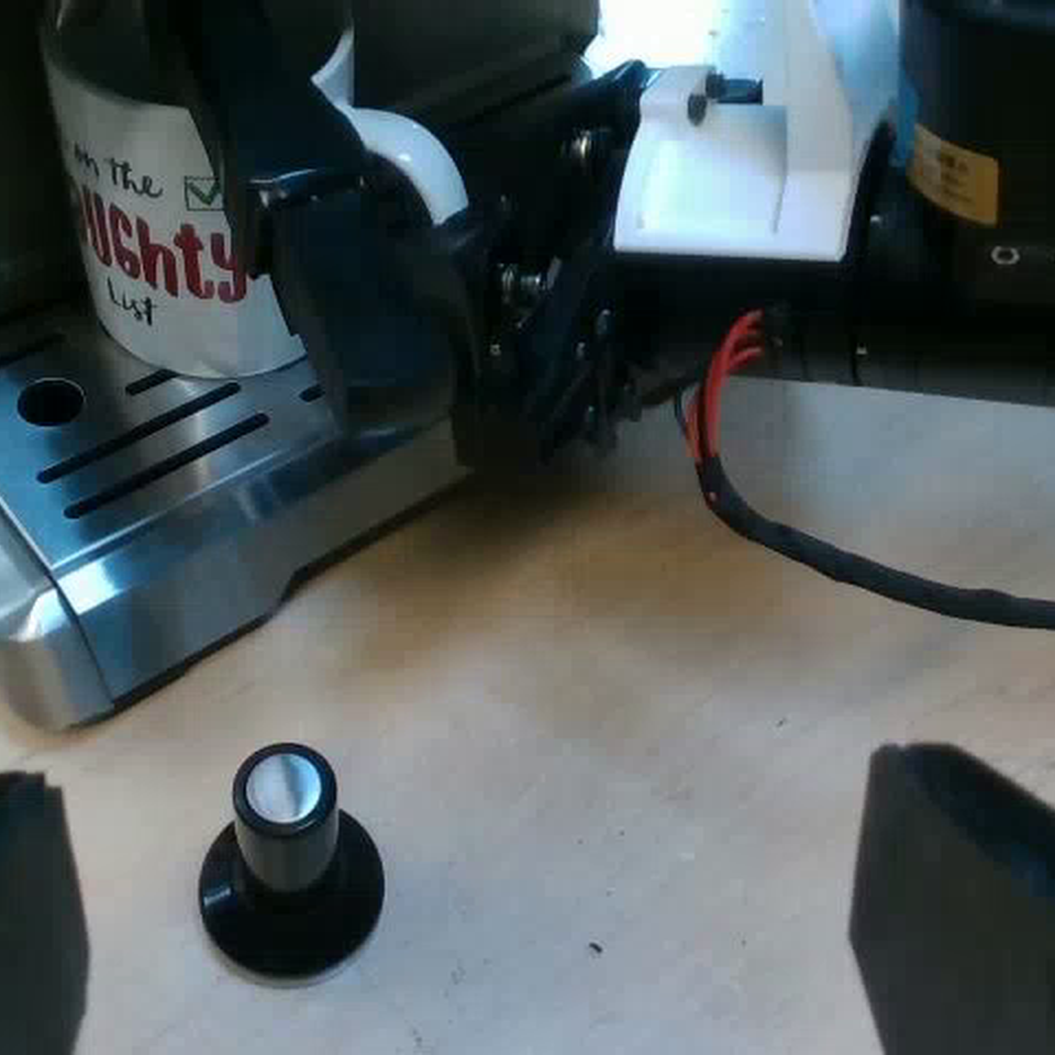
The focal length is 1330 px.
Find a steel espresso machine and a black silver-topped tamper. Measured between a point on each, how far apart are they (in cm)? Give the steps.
Steel espresso machine: at (148, 550), depth ≈ 36.3 cm
Black silver-topped tamper: at (286, 862), depth ≈ 31.8 cm
Offset across the image ≈ 8.6 cm
Depth offset = 36.3 - 31.8 = 4.5 cm
Total distance = √(offset across the image² + depth offset²) = √(8.6² + 4.5²) = 9.7 cm
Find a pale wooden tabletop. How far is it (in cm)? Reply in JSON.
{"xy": [634, 660], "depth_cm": 41.6}
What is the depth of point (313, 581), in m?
0.42
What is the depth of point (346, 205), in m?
0.24
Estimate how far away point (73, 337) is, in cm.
40.4
